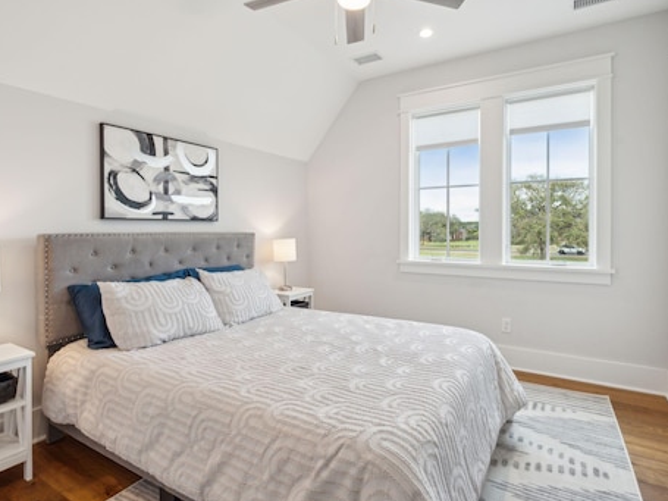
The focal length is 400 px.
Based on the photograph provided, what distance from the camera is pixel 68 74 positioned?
2474 mm

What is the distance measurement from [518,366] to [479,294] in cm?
71

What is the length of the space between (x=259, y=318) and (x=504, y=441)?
182 centimetres

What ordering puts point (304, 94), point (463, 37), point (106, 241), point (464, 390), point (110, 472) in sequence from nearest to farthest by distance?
point (464, 390)
point (110, 472)
point (106, 241)
point (463, 37)
point (304, 94)

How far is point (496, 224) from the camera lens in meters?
3.52

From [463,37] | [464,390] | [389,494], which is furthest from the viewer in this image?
[463,37]

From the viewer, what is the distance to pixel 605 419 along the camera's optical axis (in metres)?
2.60

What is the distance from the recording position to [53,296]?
244 centimetres

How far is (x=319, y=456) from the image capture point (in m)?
1.32

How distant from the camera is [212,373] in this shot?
187 centimetres

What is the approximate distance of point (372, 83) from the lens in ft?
13.6

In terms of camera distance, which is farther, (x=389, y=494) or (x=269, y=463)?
(x=269, y=463)

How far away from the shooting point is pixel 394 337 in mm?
2412

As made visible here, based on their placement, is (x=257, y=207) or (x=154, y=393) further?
(x=257, y=207)

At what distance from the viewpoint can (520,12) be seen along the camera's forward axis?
2840 millimetres

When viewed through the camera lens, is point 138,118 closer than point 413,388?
No

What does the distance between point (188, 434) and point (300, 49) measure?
3.06 metres

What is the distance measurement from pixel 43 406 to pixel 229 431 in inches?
61.1

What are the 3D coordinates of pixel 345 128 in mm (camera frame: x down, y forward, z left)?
(-1369, 4361, -140)

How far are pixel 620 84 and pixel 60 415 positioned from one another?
4400mm

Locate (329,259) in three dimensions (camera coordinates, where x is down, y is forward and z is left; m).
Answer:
(0.09, 4.57, 0.04)

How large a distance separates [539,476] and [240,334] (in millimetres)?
1841

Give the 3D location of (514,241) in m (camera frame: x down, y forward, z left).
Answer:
(-0.09, 3.53, -1.65)
